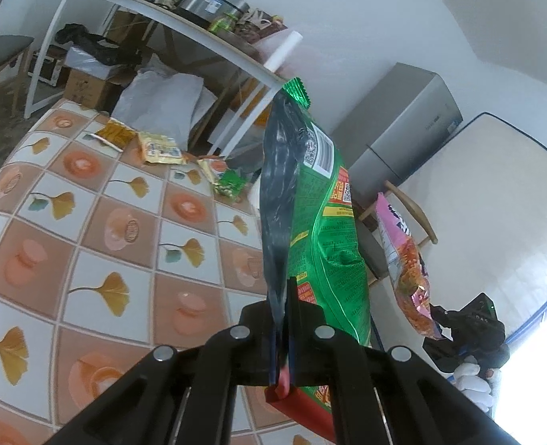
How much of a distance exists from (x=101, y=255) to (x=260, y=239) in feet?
0.95

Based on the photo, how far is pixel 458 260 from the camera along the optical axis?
3.937 ft

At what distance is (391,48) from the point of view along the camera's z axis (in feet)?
5.61

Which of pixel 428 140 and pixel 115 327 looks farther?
pixel 428 140

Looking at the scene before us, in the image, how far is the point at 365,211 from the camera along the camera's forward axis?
139.0 cm

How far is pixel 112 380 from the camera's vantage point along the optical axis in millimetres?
144

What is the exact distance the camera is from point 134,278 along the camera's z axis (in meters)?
0.24

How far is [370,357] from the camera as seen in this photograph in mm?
67

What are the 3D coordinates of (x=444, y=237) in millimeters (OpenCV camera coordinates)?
(1129, 97, 1343)

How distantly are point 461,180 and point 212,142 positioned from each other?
1.82 m

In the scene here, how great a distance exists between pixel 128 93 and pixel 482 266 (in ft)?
7.20

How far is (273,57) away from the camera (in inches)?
28.08

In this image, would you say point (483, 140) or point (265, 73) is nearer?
point (265, 73)

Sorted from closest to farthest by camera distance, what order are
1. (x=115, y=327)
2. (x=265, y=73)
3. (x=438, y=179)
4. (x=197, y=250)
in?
(x=115, y=327), (x=197, y=250), (x=265, y=73), (x=438, y=179)

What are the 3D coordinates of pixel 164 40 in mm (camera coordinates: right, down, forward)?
(-867, -1415, 1389)

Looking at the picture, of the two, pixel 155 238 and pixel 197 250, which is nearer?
pixel 155 238

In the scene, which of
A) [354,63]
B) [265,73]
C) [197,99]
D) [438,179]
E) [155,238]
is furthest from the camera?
[354,63]

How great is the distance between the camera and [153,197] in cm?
34.7

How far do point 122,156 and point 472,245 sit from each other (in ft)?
5.62

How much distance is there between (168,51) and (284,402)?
1977mm

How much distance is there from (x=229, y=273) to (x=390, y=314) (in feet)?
4.78

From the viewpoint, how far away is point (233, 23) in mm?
738

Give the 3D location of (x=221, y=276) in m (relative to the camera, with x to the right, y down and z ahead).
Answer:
(-0.073, 0.075, 0.332)
